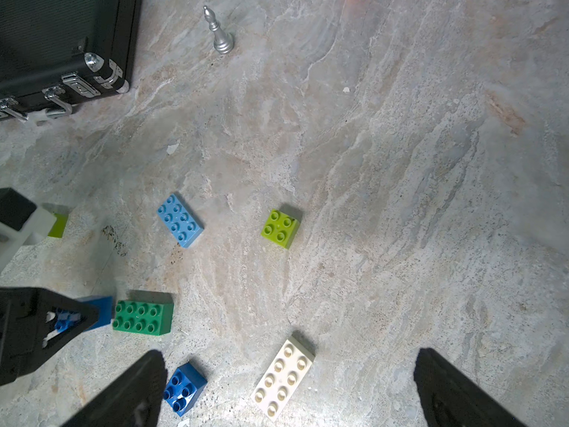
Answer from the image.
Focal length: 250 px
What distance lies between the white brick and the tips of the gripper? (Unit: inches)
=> 7.5
